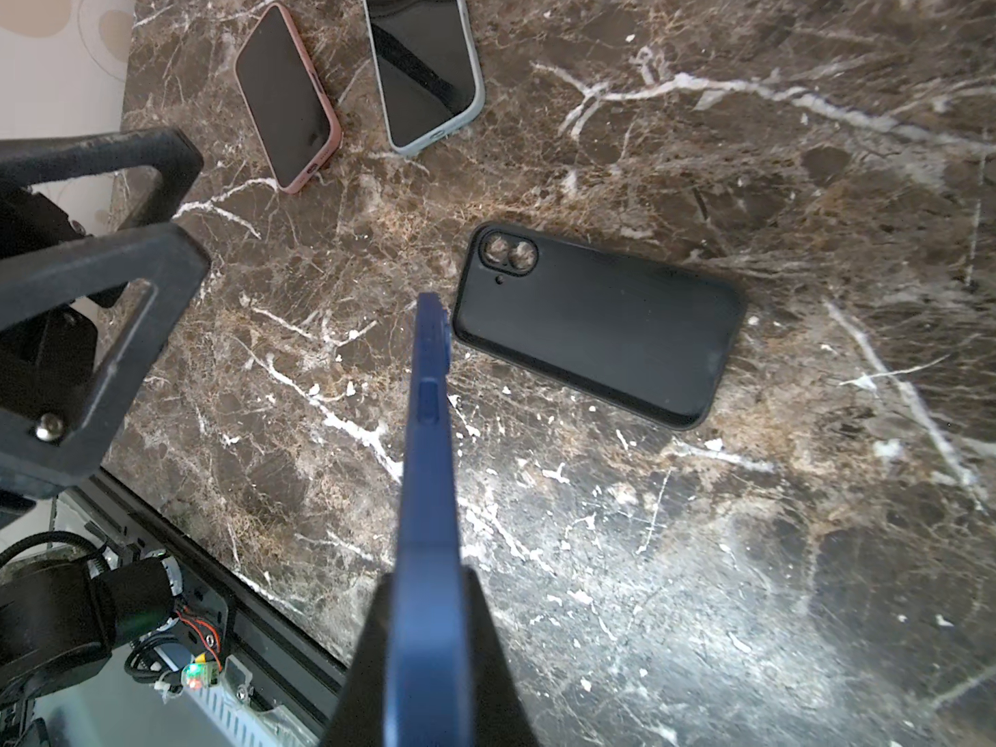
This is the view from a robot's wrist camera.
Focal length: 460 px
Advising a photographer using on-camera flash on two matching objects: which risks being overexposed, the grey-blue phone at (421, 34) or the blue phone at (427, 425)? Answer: the blue phone
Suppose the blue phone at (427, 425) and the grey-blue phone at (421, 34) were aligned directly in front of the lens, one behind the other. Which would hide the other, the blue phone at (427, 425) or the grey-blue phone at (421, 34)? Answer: the blue phone
